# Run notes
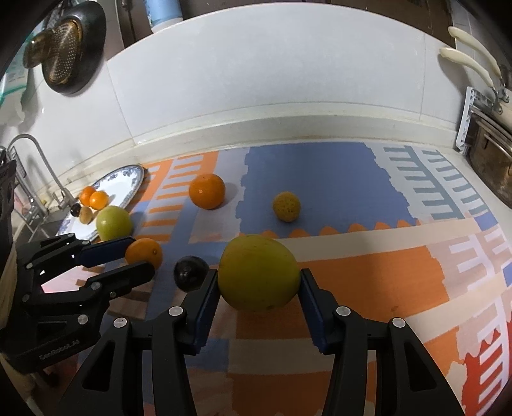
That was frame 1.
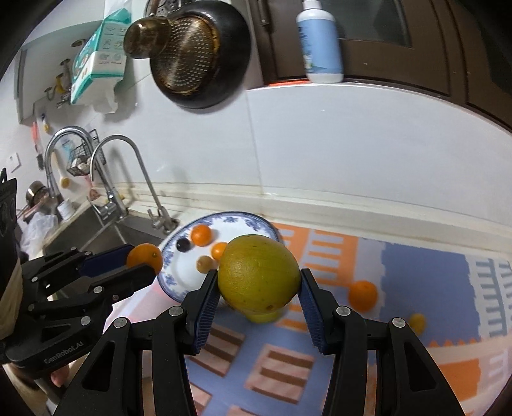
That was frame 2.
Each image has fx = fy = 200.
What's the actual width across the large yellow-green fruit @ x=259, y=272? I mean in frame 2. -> 4.6 cm
